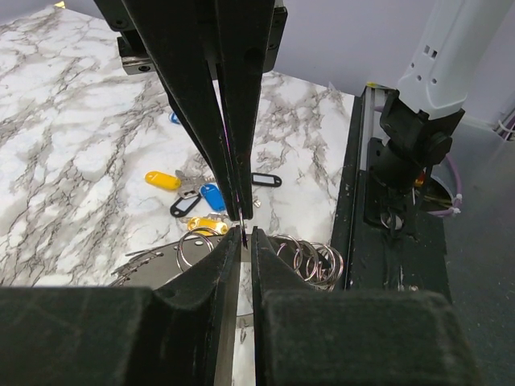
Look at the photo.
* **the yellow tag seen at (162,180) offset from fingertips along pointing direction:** 19.8 centimeters
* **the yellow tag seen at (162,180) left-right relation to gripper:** Left
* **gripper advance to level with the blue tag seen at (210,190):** 19.0 centimeters
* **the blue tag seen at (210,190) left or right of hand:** Left
